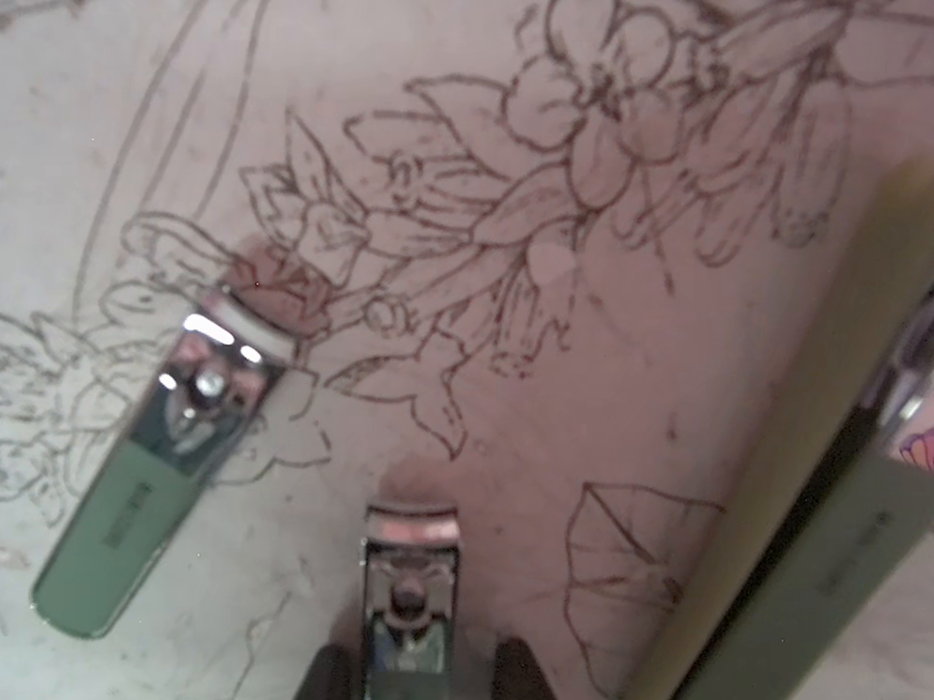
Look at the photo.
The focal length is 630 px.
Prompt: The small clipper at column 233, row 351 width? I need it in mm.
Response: Approximately 11 millimetres.

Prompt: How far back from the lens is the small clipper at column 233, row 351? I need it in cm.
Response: Approximately 7.1 centimetres.

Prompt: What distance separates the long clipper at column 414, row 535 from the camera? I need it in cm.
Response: Approximately 8.2 centimetres.

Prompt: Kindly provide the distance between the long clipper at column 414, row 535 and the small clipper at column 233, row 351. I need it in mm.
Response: Approximately 32 millimetres.

